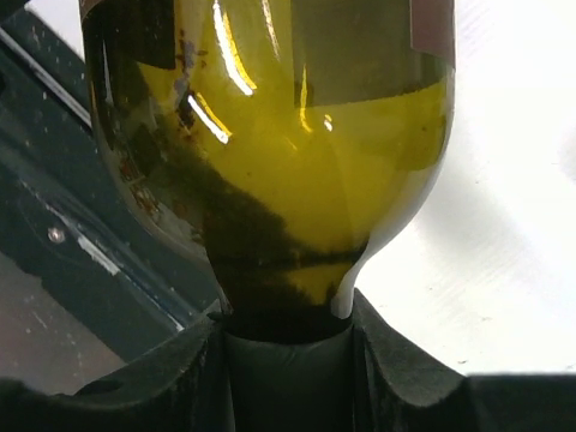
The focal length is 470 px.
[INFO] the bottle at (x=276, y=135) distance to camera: 8.1 cm
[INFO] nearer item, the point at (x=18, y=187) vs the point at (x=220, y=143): the point at (x=220, y=143)
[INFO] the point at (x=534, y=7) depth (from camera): 23.6 cm
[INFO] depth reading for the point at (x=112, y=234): 33.8 cm
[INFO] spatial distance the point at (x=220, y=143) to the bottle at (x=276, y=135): 1.0 cm
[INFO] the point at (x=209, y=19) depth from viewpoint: 7.7 cm
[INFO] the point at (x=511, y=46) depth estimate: 24.4 cm
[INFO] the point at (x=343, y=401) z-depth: 10.6 cm
